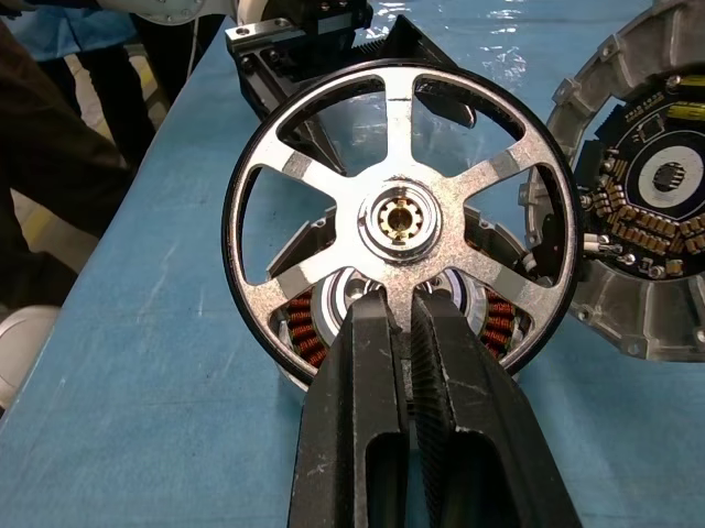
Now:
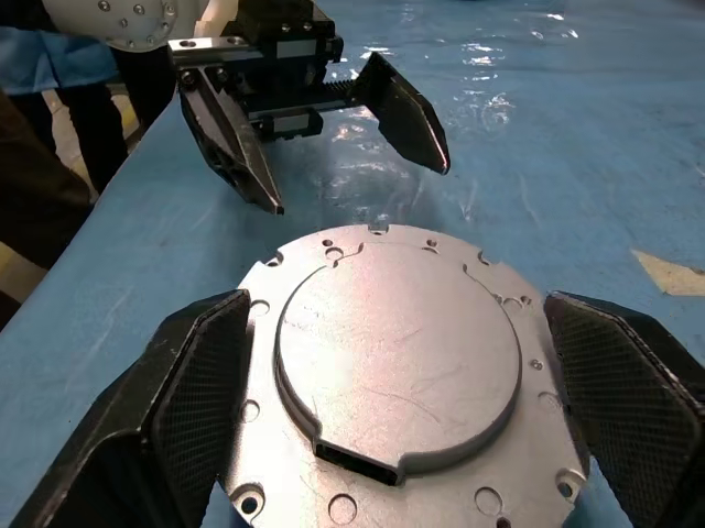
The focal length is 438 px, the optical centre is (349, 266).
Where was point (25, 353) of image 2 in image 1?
[101, 294]
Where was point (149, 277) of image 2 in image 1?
[193, 231]
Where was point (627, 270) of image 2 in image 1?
hidden
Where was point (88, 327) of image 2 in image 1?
[148, 272]
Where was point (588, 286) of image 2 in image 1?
hidden
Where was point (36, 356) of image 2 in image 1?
[110, 296]
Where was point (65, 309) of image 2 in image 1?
[127, 259]
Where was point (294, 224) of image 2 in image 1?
hidden
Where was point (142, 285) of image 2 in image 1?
[188, 237]
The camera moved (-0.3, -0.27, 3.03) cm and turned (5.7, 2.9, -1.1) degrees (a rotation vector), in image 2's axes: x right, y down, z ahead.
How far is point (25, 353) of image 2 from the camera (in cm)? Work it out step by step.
In image 1: (101, 294)
Lens distortion: small
With the camera's turn undone = (101, 294) rotated by (-5.7, -2.9, 1.1) degrees = (67, 335)
Disparity in x = 67 − 25 = 42 px
Pixels from centre = 67 − 349 = -282 px
Depth = (focal length × move right − pixels from centre × move ahead) ÷ disparity = (438 × (-0.3) − (-282) × 3.03) ÷ 42 = (-131.4 − (-854.46)) ÷ 42 = 723.06 ÷ 42 = 17.2 cm
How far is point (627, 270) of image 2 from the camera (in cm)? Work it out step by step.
In image 1: hidden, so can't triangulate
Depth by eye ≈ 18.4 cm
